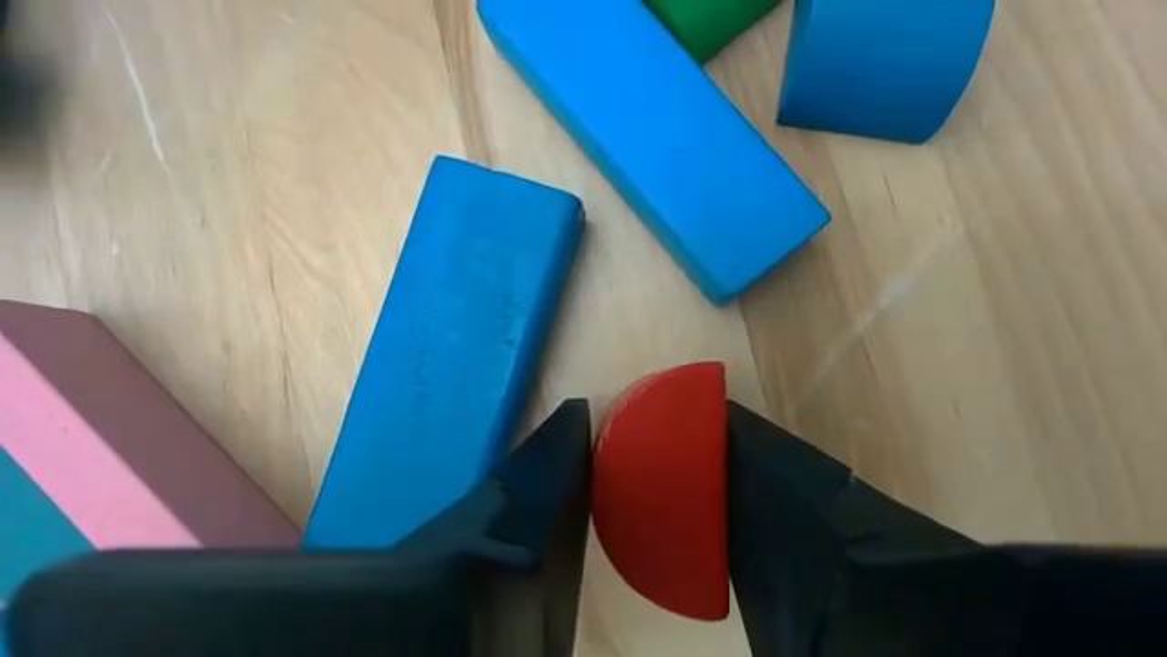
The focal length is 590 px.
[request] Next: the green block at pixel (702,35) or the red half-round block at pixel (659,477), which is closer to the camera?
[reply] The red half-round block is closest.
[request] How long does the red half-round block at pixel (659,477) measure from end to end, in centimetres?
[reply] 3.4 cm end to end.
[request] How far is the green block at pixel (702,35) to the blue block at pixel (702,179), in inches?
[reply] About 1.2 in, straight-line.
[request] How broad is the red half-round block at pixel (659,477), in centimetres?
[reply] Something like 1.9 cm.
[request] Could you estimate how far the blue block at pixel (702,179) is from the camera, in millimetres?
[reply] Maybe 107 mm.
